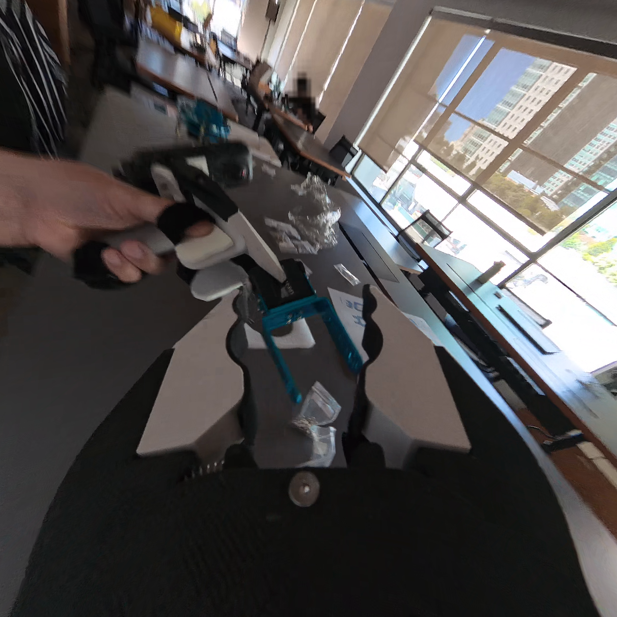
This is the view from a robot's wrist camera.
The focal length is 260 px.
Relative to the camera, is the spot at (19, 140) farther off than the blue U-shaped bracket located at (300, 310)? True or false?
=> true
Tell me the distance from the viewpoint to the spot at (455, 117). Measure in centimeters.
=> The spot at (455, 117) sits about 368.5 cm away.
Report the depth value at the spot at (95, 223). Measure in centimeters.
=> Estimated at 18.8 cm.
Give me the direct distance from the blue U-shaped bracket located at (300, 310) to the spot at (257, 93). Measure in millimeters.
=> Looks like 4716 mm.
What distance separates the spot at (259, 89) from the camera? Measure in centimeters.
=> Looks like 402.2 cm.
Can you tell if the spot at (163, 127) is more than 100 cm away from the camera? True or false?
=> false
